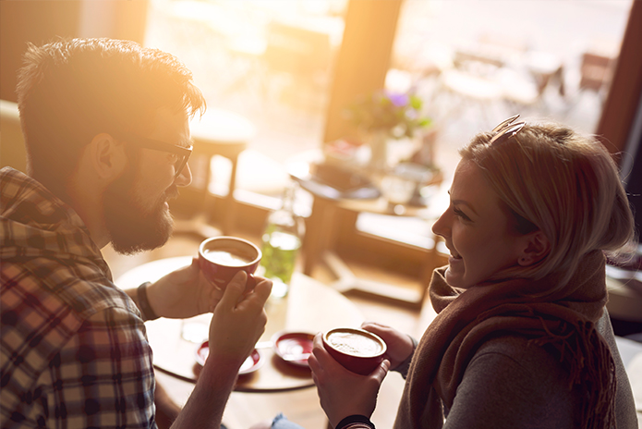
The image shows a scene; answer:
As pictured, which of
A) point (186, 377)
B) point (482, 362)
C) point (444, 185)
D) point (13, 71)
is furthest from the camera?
point (444, 185)

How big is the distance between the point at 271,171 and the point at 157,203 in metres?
2.58

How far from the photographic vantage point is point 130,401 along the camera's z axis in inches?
35.8

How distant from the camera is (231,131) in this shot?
3107 millimetres

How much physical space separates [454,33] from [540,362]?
2680 millimetres

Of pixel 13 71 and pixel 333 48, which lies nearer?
pixel 13 71

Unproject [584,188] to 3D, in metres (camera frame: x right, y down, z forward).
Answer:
(0.40, -0.04, 0.91)

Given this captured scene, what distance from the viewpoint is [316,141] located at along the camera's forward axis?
138 inches

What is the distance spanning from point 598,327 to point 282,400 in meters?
1.50

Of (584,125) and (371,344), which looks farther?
(584,125)

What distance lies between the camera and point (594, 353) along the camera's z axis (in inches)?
35.7

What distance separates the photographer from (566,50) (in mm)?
3168

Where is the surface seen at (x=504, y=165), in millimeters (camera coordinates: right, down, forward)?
(295, -78, 959)

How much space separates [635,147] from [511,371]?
8.89 feet

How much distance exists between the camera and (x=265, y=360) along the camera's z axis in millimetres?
1442

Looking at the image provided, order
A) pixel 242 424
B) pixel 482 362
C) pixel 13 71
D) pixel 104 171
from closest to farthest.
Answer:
pixel 482 362 → pixel 104 171 → pixel 13 71 → pixel 242 424

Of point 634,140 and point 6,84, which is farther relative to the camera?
point 634,140

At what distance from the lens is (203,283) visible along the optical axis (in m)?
1.33

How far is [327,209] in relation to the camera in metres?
3.12

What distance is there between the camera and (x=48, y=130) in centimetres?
101

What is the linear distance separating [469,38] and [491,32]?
0.12 meters

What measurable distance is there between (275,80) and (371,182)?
3.58ft

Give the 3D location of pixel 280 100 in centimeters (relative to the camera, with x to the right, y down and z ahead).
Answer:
(-24, -67, 352)
